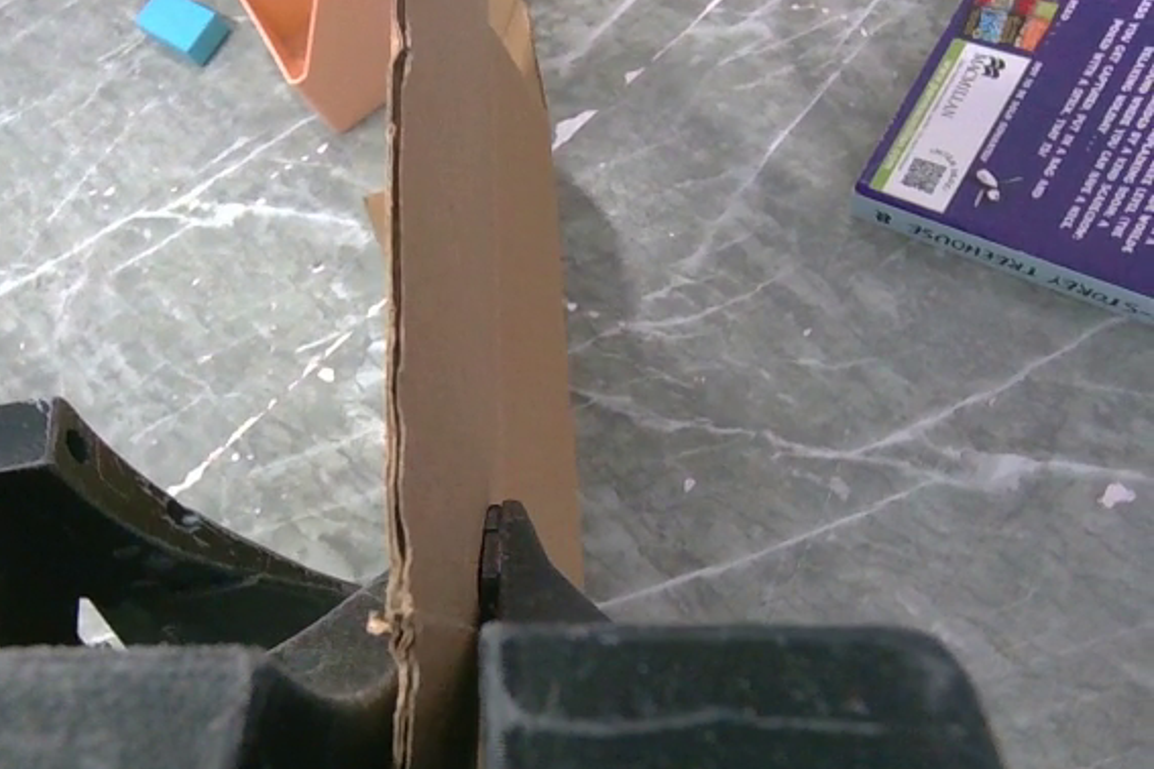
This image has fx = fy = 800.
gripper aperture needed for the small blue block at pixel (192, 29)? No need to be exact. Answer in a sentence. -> The breadth of the small blue block at pixel (192, 29) is about 0.03 meters.
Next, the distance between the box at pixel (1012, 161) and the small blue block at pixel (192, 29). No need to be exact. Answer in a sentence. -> Taking depth into account, the box at pixel (1012, 161) and the small blue block at pixel (192, 29) are 0.43 meters apart.
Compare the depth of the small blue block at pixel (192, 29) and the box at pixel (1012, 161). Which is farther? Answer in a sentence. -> Seen from the camera, of the small blue block at pixel (192, 29) and the box at pixel (1012, 161) the further one is the small blue block.
